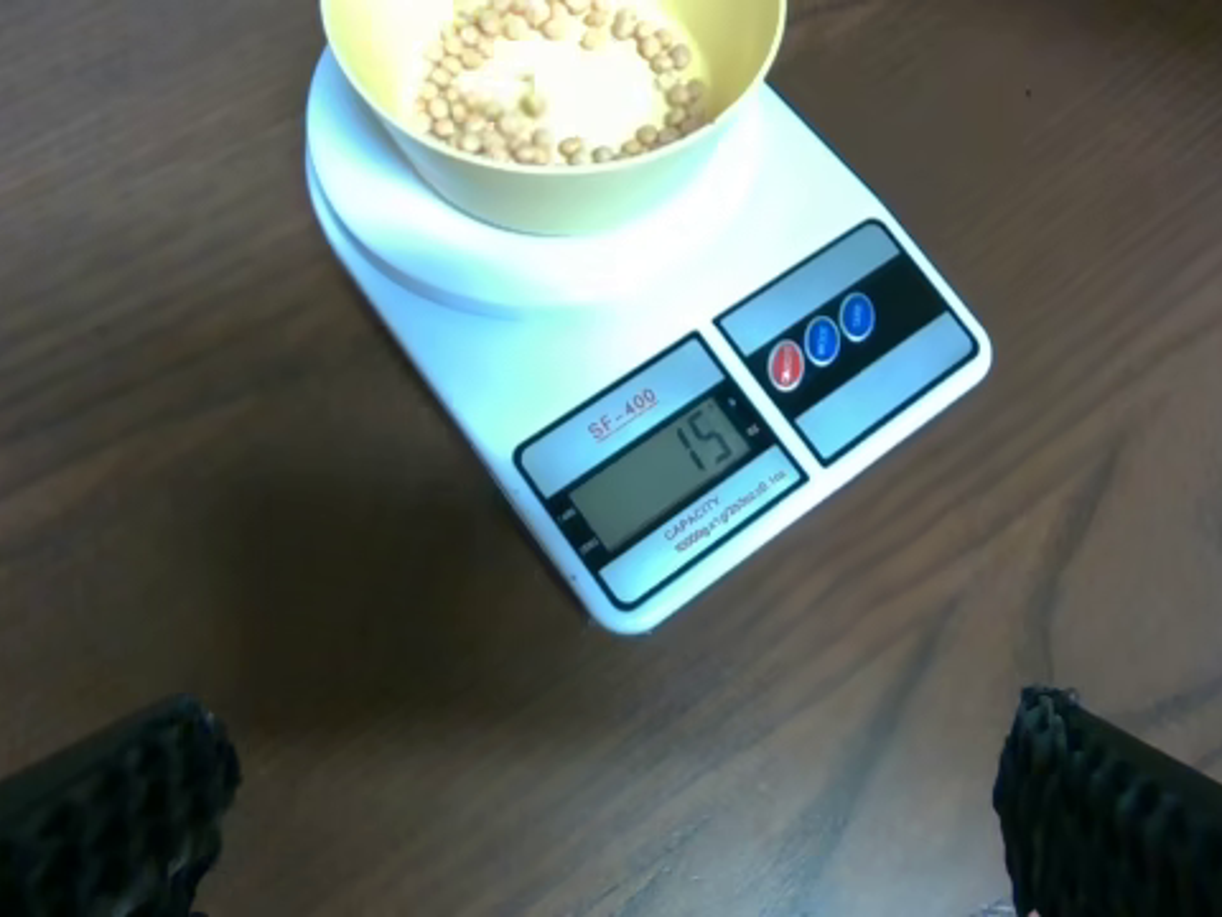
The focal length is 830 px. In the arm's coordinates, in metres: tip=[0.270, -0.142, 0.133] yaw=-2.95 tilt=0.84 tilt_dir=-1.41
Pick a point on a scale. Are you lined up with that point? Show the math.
Scale: at (668, 383)
Spot straight below the gripper: (596, 774)
Offset right in the image ≈ 0.018 m
Offset up in the image ≈ 0.107 m
Image right, in the arm's axes = (cos(yaw), sin(yaw)) = (cos(-2.95), sin(-2.95)) = (-0.982, -0.190)
Image up, in the arm's axes = (-sin(yaw), cos(yaw)) = (0.190, -0.982)
Move = offset right × image right + offset up × image up = 0.018 × (-0.982, -0.190) + 0.107 × (0.190, -0.982) = (0.003, -0.108) m
Target = tip + move = (0.270, -0.142) + (0.003, -0.108) = (0.273, -0.250) m
Distance to move = √(0.003² + (-0.108)²) = 0.108 m
Lined up (within 0.02 m)? 0.108 ≥ 0.02, so no
